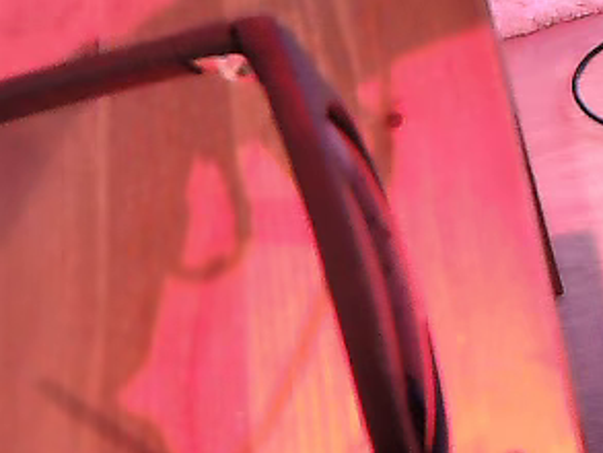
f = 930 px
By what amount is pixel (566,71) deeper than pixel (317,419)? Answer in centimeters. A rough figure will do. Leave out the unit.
80
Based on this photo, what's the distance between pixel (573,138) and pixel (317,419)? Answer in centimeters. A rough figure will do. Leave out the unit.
82
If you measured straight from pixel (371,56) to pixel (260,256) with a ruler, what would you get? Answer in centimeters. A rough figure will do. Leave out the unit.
7
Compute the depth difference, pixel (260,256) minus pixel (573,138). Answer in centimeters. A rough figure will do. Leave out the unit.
-72
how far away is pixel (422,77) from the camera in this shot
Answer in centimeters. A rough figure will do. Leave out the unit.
28
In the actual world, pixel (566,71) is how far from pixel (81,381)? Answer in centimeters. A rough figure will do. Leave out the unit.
87
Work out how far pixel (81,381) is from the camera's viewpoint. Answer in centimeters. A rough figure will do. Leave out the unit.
28
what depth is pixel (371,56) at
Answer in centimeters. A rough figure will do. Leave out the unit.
29
